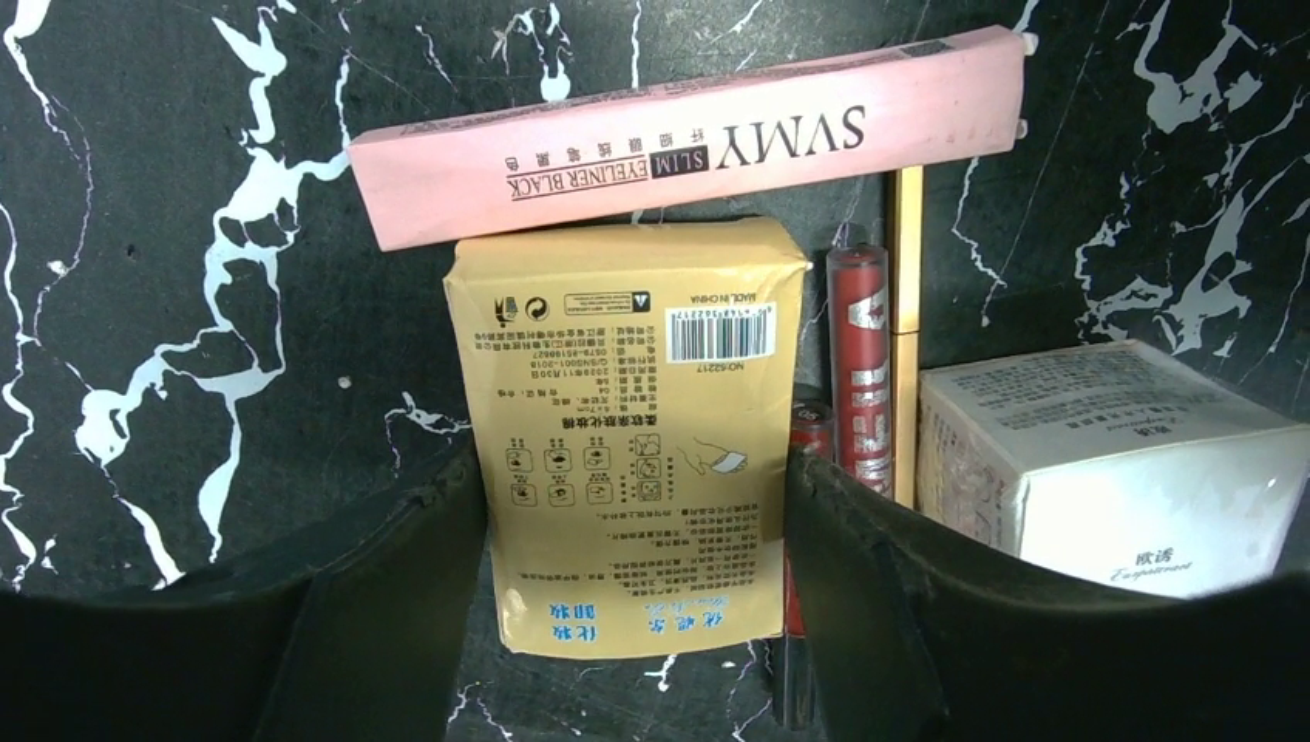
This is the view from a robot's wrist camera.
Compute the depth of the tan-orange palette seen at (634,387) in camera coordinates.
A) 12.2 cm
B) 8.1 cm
A
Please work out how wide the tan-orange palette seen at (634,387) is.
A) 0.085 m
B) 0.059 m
B
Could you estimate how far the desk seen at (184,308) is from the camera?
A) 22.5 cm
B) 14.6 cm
B
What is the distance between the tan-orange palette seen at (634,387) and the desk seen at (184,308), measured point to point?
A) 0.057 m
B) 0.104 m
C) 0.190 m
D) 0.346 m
B
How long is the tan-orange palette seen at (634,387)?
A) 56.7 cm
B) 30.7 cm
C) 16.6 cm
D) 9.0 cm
D
